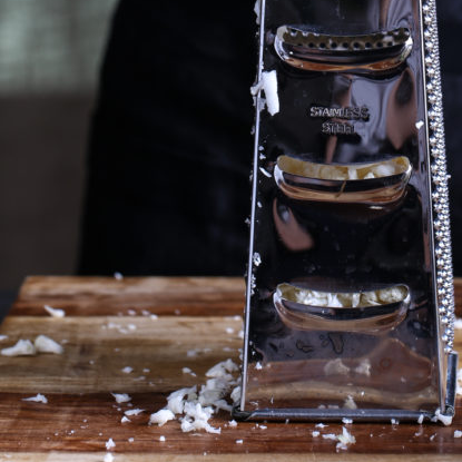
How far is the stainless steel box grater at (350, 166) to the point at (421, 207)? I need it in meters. 0.032 m
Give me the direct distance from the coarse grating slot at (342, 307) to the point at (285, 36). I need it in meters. 0.108 m
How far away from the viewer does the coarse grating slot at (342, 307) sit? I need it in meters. 0.737 m
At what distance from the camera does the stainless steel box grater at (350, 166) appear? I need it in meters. 0.737 m
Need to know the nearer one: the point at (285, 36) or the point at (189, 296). the point at (285, 36)
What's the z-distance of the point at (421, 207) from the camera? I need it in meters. 0.738 m
